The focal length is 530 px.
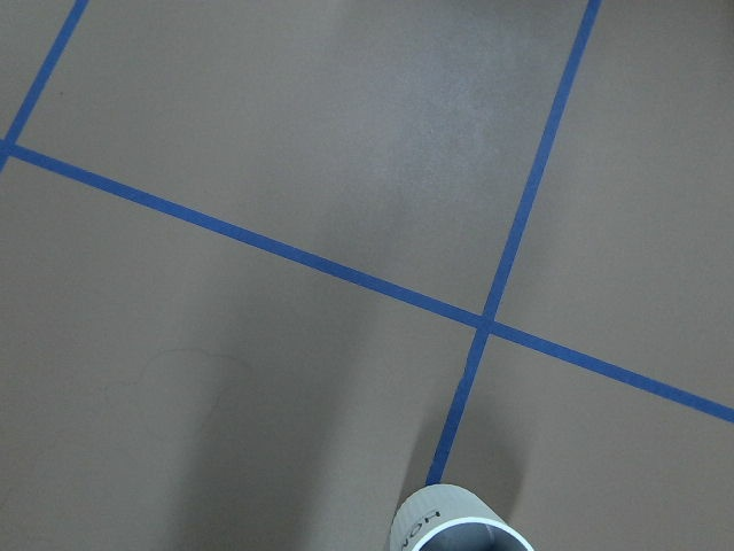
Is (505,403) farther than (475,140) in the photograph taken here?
No

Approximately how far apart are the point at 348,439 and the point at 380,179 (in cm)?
19.8

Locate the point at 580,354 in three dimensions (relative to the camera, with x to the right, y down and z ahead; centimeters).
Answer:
(16.0, 6.0, 39.9)

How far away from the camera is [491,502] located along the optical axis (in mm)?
382

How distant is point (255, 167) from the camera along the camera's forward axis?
415 mm

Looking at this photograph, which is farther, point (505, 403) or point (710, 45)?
point (710, 45)

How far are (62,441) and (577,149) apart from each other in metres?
0.447

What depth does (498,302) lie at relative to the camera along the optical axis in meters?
0.404

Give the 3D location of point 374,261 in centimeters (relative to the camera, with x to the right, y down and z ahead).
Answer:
(0.5, -1.0, 40.6)

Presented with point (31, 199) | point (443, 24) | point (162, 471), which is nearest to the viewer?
point (162, 471)

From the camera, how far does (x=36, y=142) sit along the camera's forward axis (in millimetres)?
414

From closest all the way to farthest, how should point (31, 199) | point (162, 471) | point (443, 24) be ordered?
point (162, 471) → point (31, 199) → point (443, 24)

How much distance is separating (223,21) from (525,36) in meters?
0.249

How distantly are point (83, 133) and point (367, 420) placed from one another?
313 millimetres

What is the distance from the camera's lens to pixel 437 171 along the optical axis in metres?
0.419

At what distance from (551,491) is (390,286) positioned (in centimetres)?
18.9

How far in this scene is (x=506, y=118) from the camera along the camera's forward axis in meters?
0.427

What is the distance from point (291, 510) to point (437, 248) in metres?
0.219

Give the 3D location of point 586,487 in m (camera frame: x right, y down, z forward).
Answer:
(0.159, 0.155, 0.385)

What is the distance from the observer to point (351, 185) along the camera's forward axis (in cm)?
41.5

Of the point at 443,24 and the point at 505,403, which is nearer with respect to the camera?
the point at 505,403

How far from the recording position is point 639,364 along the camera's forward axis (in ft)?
1.311

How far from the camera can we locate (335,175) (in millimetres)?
416
